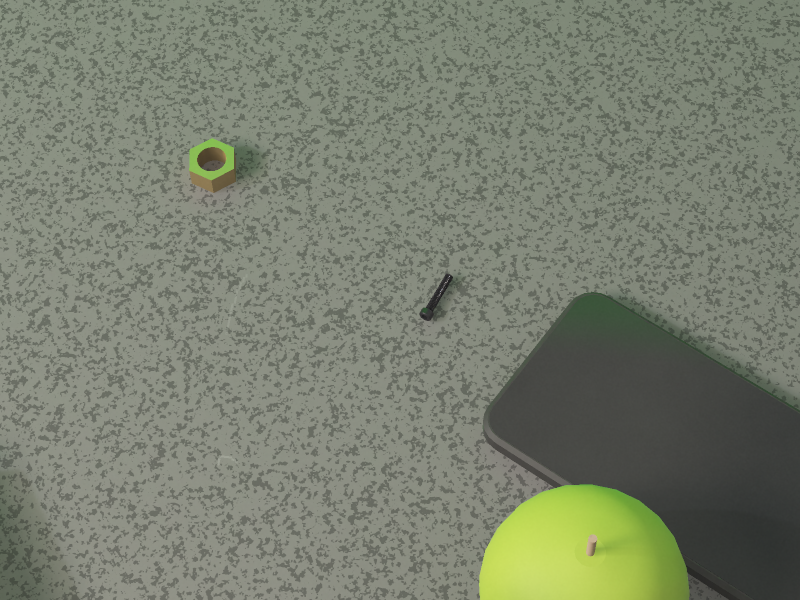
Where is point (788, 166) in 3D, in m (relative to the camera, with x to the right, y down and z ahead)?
(0.141, -0.048, 0.659)

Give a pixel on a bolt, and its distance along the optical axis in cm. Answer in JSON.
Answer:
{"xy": [435, 298], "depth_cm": 63.0}

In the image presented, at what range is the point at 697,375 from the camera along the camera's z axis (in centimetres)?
60.7

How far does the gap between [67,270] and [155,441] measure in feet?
0.25

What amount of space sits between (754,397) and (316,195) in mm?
172

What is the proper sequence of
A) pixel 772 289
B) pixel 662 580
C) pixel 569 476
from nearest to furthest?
1. pixel 662 580
2. pixel 569 476
3. pixel 772 289

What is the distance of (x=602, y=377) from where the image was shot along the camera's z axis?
0.61 metres

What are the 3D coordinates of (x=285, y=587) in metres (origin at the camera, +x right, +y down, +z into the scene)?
(-0.037, 0.092, 0.581)

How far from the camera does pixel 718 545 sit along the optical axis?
0.58 m

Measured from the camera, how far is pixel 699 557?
575mm

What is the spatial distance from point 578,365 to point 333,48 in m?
0.17

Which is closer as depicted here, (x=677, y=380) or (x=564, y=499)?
(x=564, y=499)

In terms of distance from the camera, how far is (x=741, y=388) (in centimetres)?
60.5

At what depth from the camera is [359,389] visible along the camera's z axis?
616 mm

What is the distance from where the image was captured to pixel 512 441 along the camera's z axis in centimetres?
59.6

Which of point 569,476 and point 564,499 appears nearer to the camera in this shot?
point 564,499

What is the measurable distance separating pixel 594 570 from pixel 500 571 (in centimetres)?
2.9

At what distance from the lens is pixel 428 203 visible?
2.145ft
